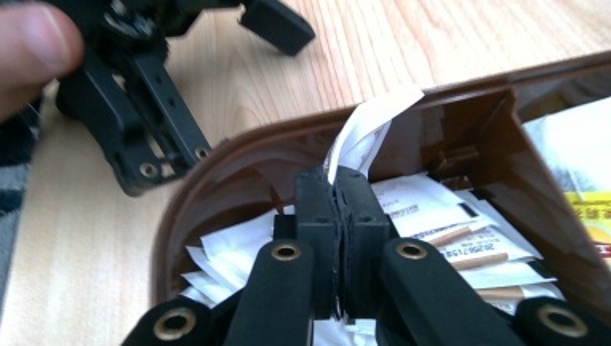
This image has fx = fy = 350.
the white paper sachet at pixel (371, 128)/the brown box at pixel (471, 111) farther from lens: brown box
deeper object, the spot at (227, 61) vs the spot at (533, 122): spot at (227, 61)
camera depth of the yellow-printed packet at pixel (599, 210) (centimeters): 11.8
